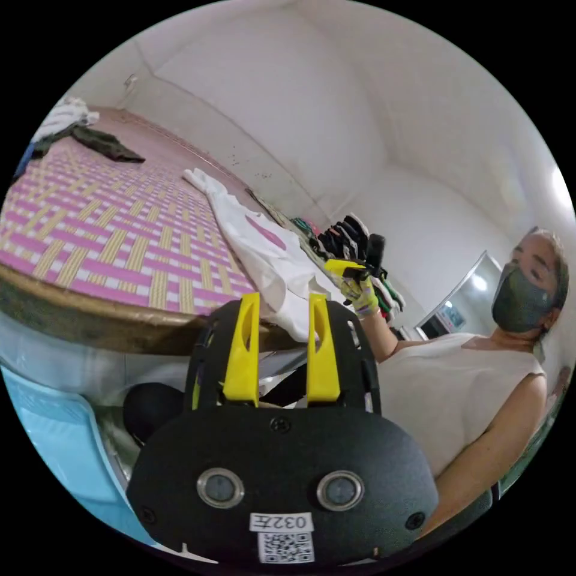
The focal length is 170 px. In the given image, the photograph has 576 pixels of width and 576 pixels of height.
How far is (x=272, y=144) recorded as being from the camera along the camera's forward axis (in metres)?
1.394

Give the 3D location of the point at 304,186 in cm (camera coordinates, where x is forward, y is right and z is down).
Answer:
(194.6, 18.9, -138.7)

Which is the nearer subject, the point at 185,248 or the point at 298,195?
the point at 185,248

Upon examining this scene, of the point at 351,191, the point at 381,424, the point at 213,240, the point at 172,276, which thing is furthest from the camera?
the point at 351,191

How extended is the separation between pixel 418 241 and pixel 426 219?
364mm

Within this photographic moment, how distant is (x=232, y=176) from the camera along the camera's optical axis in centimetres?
151.7

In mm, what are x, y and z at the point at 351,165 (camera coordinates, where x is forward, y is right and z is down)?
(1886, 871, -1794)

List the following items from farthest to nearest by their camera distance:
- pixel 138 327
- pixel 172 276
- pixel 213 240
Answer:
1. pixel 213 240
2. pixel 172 276
3. pixel 138 327

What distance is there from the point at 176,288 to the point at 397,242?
7.813 ft

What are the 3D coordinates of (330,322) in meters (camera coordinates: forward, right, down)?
(0.096, 0.023, 0.017)

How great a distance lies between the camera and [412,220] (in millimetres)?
1770

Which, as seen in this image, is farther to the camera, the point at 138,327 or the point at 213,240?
the point at 213,240

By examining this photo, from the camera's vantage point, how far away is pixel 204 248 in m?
0.219

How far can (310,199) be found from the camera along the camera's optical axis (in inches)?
84.06

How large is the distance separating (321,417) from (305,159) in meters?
2.306

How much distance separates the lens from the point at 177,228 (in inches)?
7.87

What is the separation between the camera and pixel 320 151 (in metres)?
1.614

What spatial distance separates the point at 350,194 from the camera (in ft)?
7.475

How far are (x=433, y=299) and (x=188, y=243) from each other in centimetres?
229.0

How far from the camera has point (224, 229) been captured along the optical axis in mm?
303

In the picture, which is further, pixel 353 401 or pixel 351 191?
pixel 351 191

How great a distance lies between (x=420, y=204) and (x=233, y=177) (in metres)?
2.409

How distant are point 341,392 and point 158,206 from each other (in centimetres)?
31.8
